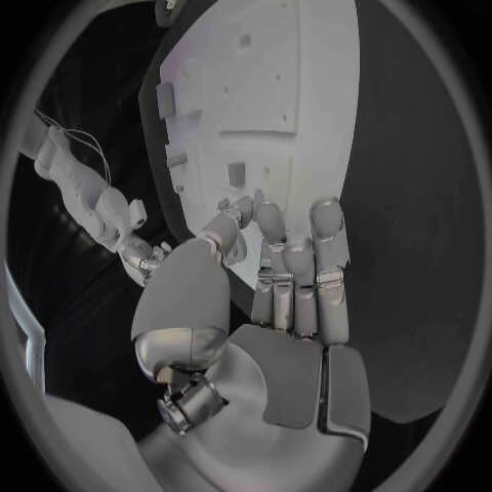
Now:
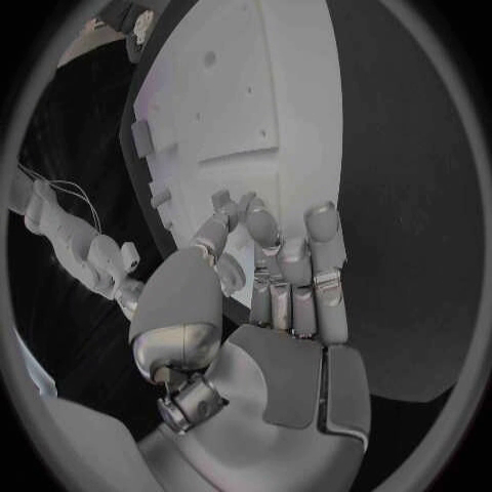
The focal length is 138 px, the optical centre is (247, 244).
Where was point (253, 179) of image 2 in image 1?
[269, 158]
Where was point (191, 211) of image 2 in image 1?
[204, 178]
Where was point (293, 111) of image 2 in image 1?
[314, 104]
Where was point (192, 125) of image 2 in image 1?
[218, 97]
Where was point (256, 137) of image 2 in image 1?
[277, 120]
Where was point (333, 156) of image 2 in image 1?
[345, 153]
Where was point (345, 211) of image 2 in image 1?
[349, 207]
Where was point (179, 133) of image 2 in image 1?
[204, 102]
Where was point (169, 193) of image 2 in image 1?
[186, 157]
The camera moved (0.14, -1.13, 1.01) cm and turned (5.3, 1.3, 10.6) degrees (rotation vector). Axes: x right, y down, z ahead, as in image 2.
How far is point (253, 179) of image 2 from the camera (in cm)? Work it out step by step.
In image 1: (269, 158)
Lens distortion: too large to triangulate
Depth ≈ 12.3 cm
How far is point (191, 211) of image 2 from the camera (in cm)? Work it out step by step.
In image 1: (204, 178)
Lens distortion: too large to triangulate
Depth ≈ 22.0 cm
